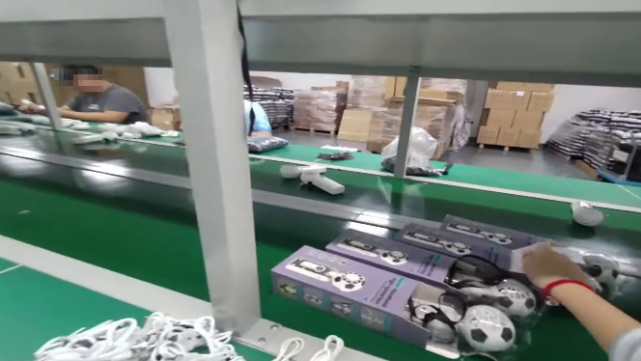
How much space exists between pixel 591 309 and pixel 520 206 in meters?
0.667

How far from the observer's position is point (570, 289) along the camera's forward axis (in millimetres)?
314

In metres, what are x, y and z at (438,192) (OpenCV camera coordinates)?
(0.427, 0.061, 1.047)

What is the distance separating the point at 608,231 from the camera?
0.673m

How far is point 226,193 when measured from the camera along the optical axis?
1.008 ft

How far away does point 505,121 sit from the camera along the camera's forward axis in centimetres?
478.3

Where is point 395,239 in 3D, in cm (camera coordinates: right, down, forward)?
(13.3, 13.8, 52.5)

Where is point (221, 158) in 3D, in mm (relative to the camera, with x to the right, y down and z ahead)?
(-86, -27, 291)

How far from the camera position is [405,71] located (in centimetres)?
91.3

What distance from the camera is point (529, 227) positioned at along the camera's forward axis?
0.748 meters

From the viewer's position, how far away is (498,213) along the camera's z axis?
2.738 ft

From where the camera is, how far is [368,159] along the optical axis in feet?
4.365

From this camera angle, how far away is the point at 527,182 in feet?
3.441
